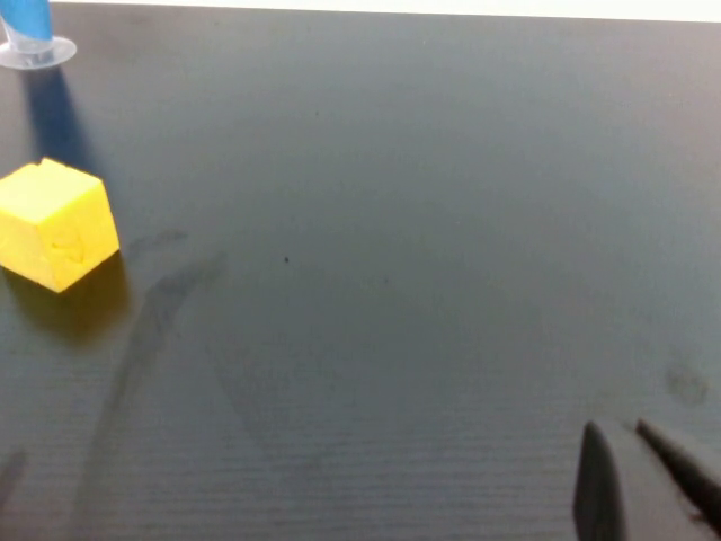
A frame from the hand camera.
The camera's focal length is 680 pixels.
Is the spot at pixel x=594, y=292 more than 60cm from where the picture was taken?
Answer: no
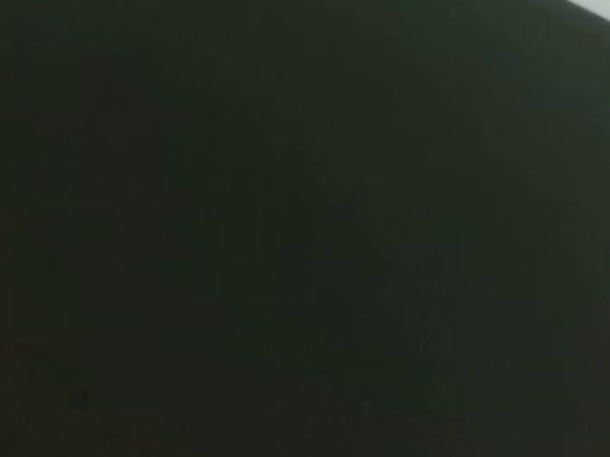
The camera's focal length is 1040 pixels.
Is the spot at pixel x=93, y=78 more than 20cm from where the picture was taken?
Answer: yes
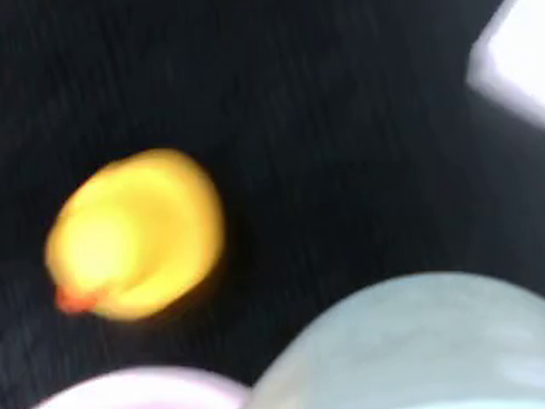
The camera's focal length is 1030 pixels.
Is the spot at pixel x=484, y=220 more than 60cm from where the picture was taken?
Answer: no
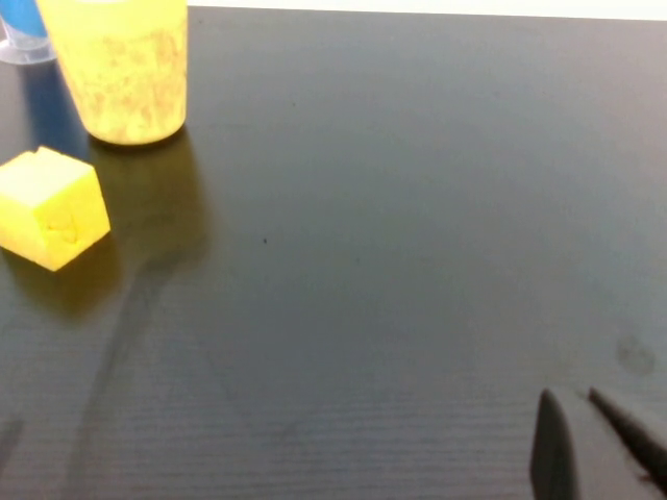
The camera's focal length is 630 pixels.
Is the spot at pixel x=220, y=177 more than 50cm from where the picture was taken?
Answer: no
